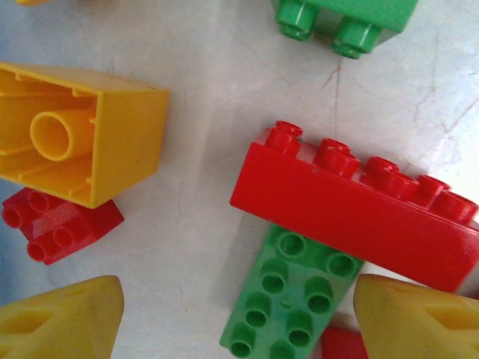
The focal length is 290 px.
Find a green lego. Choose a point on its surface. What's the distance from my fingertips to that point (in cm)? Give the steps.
Where the fingertips would meet: at (237, 291), depth ≈ 9.3 cm
Green lego: at (300, 280), depth ≈ 10.0 cm
Ahead = object depth − fingertip depth = 10.0 − 9.3 = 0.7 cm
Right of the fingertips ≈ 2.1 cm
Down from the fingertips ≈ -0.1 cm
Straight-line distance = √(ahead² + right² + down²) = √(0.7² + 2.1² + (-0.1)²) = 2.2 cm
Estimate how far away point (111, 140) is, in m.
0.08
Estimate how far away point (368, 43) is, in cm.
6.7
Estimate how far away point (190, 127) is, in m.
0.11
